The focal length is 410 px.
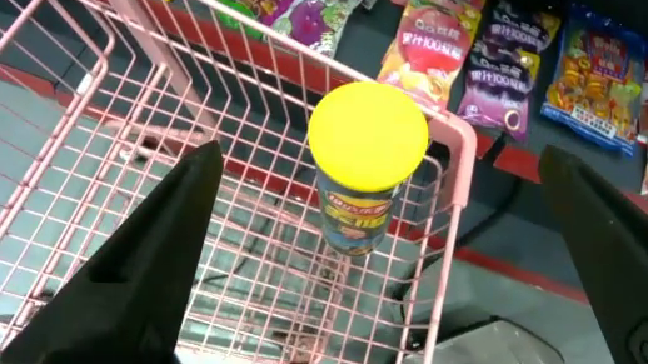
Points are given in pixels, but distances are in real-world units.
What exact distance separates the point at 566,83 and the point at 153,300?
67.7 centimetres

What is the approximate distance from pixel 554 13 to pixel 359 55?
35.3cm

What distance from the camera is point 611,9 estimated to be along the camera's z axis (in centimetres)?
64.1

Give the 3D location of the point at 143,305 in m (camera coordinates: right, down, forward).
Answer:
(-0.035, 0.024, 0.082)

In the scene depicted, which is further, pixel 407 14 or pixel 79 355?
pixel 407 14

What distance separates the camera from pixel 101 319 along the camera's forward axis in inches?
2.90

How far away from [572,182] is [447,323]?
1048 millimetres

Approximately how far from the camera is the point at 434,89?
1.911ft

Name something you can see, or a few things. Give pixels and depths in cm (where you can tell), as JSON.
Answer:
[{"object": "yellow lid", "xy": [368, 141], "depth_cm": 23.4}, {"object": "pink wire cart", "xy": [103, 131]}]

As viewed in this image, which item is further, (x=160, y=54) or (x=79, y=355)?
(x=160, y=54)

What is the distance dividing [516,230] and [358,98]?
0.95 m

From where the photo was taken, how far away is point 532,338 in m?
0.81

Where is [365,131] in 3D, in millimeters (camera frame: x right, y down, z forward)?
(24, -29, 236)

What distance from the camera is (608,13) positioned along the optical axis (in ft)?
2.13

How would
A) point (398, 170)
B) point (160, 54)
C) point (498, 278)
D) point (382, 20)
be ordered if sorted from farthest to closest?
point (498, 278)
point (382, 20)
point (160, 54)
point (398, 170)

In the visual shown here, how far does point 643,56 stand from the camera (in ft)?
2.10

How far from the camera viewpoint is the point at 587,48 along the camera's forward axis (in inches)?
24.57

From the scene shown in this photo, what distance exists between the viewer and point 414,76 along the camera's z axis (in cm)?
57.9
